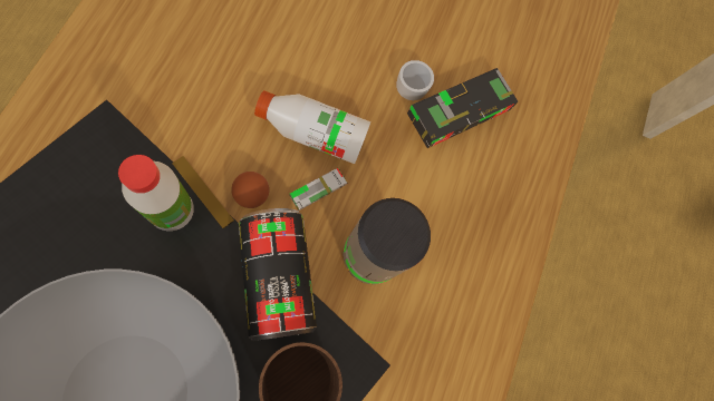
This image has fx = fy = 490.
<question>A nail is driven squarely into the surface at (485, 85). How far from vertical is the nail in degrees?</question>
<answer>about 0°</answer>
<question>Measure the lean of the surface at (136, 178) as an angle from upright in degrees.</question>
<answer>about 90°</answer>
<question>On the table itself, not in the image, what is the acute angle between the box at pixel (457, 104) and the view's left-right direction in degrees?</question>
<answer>about 28°</answer>
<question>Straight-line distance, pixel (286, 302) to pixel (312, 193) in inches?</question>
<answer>about 5.5 inches</answer>
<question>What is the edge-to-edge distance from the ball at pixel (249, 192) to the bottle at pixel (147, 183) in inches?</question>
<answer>about 1.7 inches</answer>
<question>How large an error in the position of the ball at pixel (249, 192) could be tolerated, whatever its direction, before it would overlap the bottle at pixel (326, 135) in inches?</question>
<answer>about 2.0 inches</answer>
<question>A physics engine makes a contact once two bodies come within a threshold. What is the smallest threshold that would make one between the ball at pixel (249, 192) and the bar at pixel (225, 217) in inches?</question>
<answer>about 0.6 inches</answer>
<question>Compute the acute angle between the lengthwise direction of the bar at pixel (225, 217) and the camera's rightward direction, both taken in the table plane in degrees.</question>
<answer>about 50°</answer>
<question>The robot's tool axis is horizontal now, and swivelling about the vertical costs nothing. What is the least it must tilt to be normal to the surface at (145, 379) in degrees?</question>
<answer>about 90°</answer>
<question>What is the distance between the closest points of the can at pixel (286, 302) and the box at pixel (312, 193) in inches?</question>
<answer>about 0.6 inches</answer>
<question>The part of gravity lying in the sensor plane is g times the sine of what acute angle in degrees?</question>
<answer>about 17°</answer>
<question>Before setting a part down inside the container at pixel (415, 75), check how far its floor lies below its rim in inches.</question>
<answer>about 0.9 inches</answer>
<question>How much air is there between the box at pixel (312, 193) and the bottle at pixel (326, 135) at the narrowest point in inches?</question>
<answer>about 0.4 inches</answer>
